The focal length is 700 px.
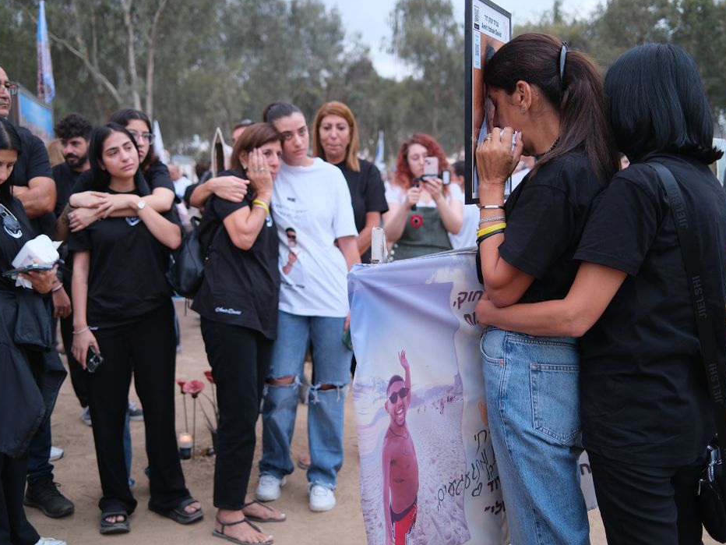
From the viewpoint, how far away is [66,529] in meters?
3.90

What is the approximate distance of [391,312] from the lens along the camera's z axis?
244 centimetres

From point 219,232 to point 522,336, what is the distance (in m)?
2.11

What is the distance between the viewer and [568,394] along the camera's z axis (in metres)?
2.09

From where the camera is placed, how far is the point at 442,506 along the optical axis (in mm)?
2457

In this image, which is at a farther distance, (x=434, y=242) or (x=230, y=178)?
(x=434, y=242)

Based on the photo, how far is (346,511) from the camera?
4208 mm

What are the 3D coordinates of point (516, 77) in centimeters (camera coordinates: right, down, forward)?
(47, -60, 215)

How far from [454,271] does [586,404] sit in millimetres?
643

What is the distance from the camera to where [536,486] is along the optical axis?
211 cm

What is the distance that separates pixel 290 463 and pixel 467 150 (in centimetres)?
269

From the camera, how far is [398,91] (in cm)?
4882

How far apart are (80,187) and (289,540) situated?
2.24m

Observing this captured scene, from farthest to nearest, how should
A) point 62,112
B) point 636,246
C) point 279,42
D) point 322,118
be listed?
point 279,42 > point 62,112 > point 322,118 > point 636,246

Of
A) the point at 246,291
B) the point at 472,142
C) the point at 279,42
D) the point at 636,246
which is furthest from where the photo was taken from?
the point at 279,42

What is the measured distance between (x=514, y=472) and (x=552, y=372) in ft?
1.11

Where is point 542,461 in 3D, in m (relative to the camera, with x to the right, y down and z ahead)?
(0.54, 0.57, 2.10)

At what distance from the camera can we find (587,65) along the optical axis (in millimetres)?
2092

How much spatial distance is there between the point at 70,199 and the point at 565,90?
269 cm

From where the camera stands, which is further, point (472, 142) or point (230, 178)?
point (230, 178)

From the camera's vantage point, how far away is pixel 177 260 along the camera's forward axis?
3.77 m

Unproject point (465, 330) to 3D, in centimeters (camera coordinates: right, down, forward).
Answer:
(36, 20, 244)
